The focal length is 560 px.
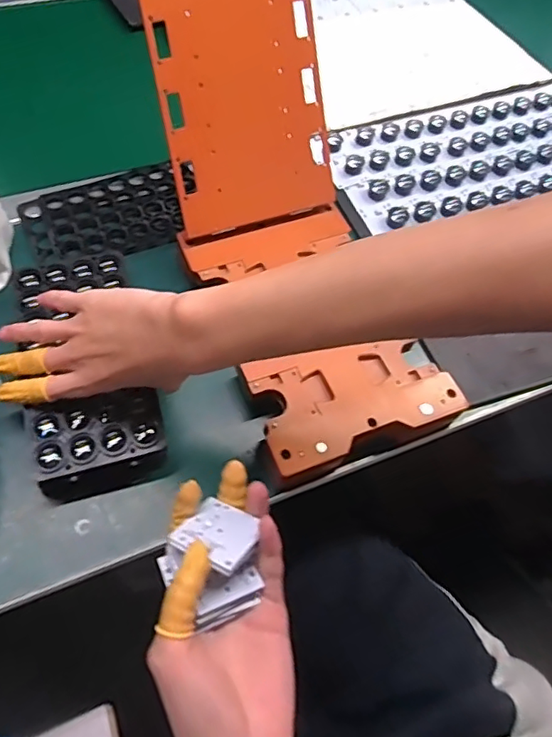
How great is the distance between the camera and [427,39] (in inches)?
31.50

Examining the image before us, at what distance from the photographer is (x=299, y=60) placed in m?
0.492

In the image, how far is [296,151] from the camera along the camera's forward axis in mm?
526

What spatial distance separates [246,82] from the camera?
48.3 centimetres

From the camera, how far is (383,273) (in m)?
0.308

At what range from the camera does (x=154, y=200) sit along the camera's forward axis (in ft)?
1.867

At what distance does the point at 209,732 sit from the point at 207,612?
0.055 m

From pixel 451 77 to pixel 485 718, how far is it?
74.0cm

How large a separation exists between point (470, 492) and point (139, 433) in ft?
2.258

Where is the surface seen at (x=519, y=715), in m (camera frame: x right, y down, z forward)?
(0.194, 0.275, 0.543)

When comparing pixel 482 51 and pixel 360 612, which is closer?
pixel 360 612

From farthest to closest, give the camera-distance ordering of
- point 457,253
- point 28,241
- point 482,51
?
point 482,51 → point 28,241 → point 457,253

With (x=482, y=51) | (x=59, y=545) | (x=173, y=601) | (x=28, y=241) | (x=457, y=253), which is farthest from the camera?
(x=482, y=51)

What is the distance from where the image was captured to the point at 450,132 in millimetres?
693

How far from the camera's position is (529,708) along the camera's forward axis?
548mm

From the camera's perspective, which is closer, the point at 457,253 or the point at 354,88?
the point at 457,253

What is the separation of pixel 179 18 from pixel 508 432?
85.4cm

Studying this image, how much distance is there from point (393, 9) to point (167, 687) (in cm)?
89.2

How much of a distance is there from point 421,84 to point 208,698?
75.1 cm

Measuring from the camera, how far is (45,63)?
2.591 ft

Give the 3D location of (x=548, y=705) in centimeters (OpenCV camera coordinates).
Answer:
(22.5, 27.5, 56.2)

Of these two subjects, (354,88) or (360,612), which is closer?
(360,612)

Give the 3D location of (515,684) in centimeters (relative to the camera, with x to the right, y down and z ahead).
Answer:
(19.7, 25.8, 55.5)
